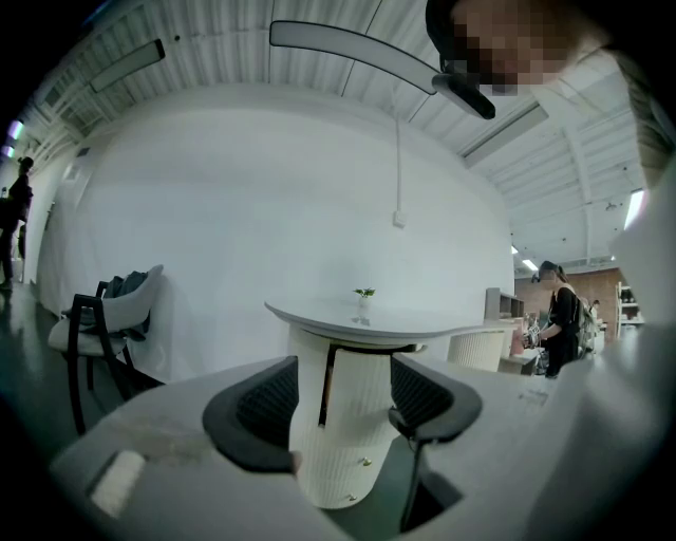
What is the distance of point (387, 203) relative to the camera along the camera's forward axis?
0.959 metres

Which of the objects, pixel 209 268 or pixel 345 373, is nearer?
pixel 345 373

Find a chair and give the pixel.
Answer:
(105, 327)

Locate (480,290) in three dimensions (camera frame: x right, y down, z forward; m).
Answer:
(1.240, 0.147, 1.167)

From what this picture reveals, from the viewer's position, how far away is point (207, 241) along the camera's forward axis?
0.657 meters

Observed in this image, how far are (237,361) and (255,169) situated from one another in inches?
41.16

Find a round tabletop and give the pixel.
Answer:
[360, 317]

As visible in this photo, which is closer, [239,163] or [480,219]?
[239,163]

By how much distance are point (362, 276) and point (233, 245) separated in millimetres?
691

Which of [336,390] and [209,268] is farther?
[209,268]

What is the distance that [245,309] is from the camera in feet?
2.246

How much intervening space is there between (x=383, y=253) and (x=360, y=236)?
0.561ft

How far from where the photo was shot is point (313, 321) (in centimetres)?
23.0

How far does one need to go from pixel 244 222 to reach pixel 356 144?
0.930 meters

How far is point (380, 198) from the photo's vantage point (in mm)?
950

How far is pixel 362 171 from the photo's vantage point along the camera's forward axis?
937 millimetres

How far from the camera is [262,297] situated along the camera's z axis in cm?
71.3

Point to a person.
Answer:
[559,317]

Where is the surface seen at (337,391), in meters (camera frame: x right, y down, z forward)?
(-0.011, 0.239, 0.279)

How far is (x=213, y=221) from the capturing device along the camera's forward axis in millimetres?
672
